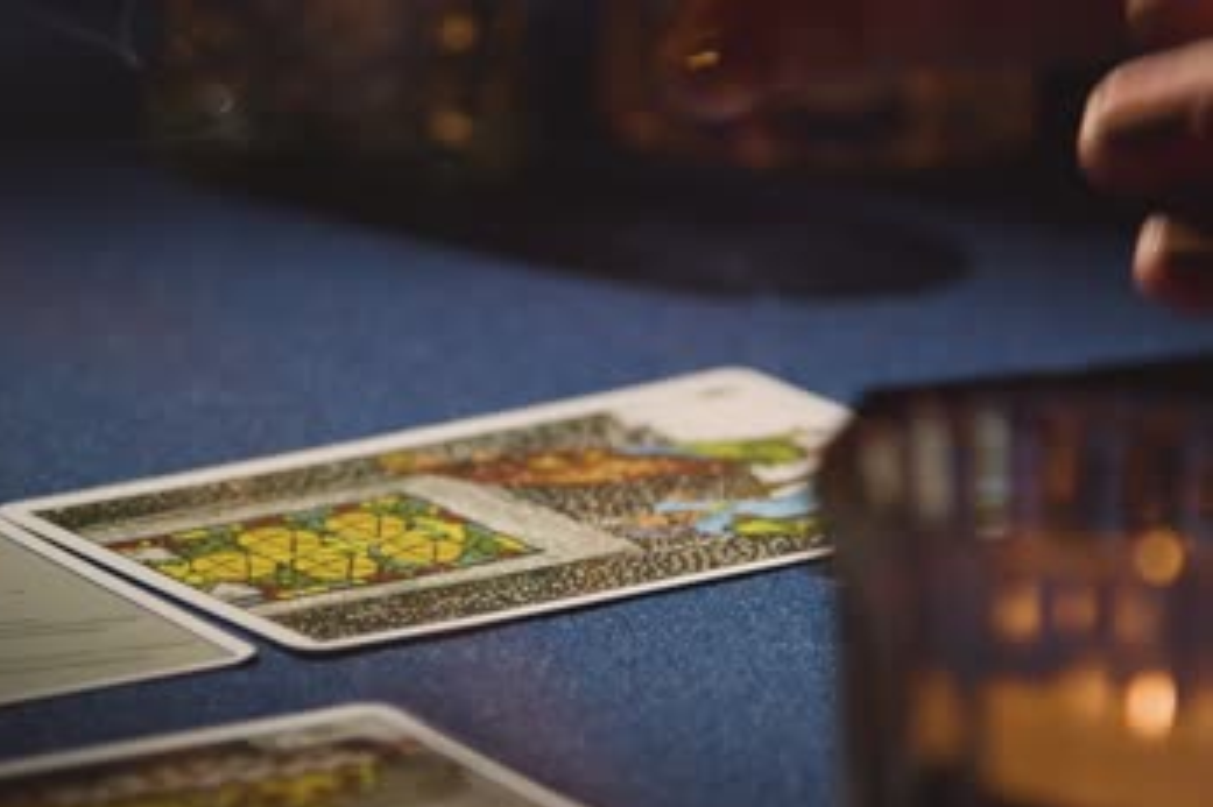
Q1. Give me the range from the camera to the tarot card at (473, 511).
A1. 539 millimetres

